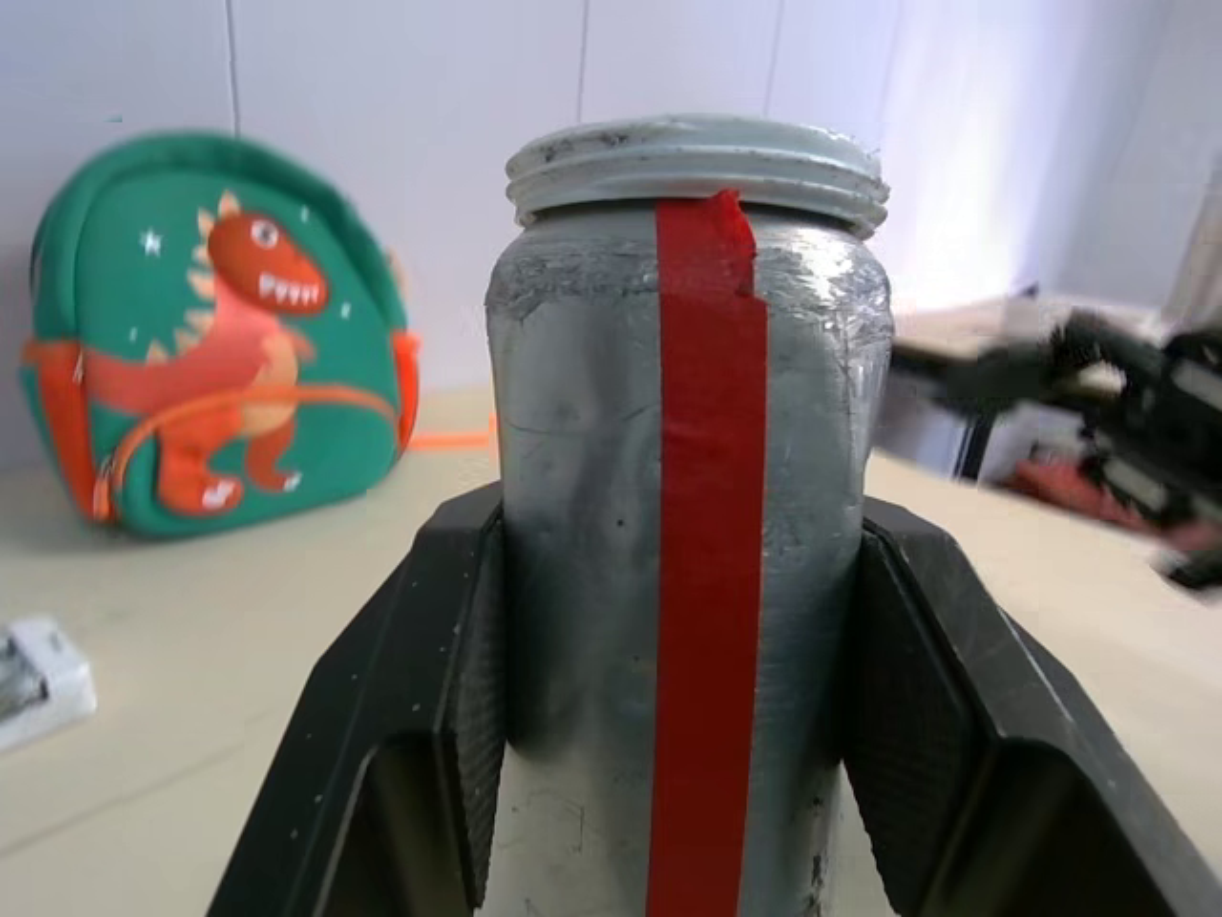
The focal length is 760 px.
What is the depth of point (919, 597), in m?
0.068
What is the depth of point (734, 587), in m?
0.070
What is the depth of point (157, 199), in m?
0.489
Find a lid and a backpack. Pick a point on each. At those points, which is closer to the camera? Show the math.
Lid: at (795, 167), depth ≈ 7.0 cm
Backpack: at (218, 362), depth ≈ 49.4 cm
Depths: 7.0 < 49.4
Answer: lid
